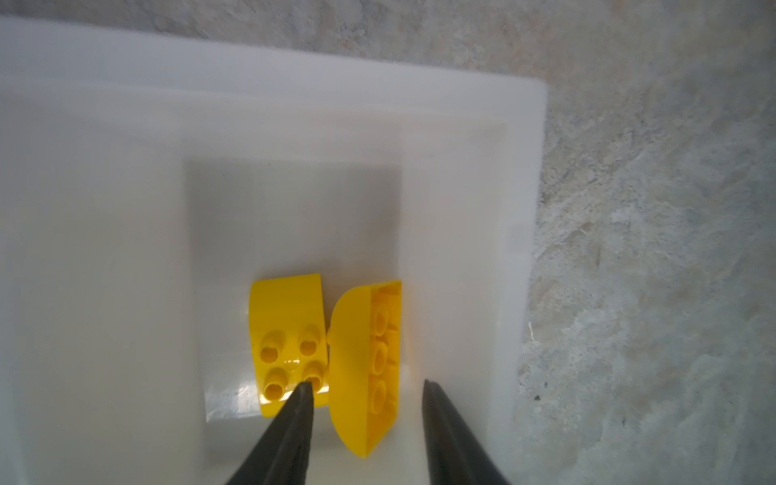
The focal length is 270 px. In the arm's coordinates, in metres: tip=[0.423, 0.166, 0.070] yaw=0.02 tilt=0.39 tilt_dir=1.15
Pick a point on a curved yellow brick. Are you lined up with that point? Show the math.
Curved yellow brick: at (352, 336)
Where the gripper would land: (359, 373)
Gap right in the image ≈ -0.002 m
Gap up in the image ≈ 0.011 m
Image right, in the arm's axes = (cos(yaw), sin(yaw)) = (cos(0.02), sin(0.02)) = (1.000, 0.020)
Image up, in the arm's axes = (-sin(yaw), cos(yaw)) = (-0.020, 1.000)
Move = gap right · image right + gap up · image up = -0.002 · (1.000, 0.020) + 0.011 · (-0.020, 1.000) = (-0.002, 0.011) m
New position = tip + move = (0.423, 0.166) + (-0.002, 0.011) = (0.421, 0.177) m
Distance to move = √((-0.002)² + 0.011²) = 0.011 m
Lined up (within 0.02 m)? 0.011 < 0.02, so yes
